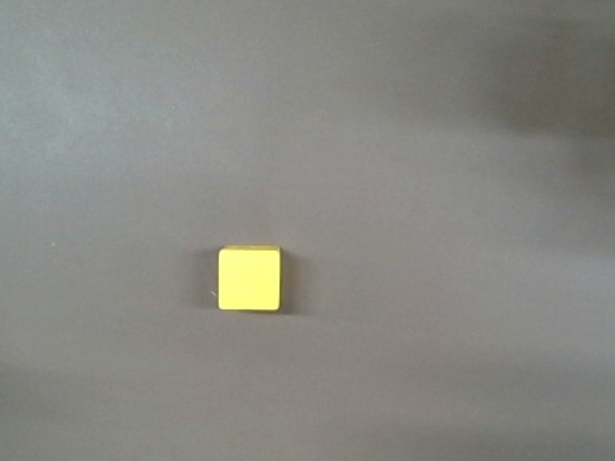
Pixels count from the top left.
- please estimate depth for the yellow block at 248,279
Roughly is fine.
- 50 cm
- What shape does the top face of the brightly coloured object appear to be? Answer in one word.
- Square
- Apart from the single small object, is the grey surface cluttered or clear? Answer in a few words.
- Mostly clear
- depth from camera for the point at 106,102
Roughly is fine.
- 55 cm
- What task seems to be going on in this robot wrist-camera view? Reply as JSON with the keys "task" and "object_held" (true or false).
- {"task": "probably approaching a small object to pick it up", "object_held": false}
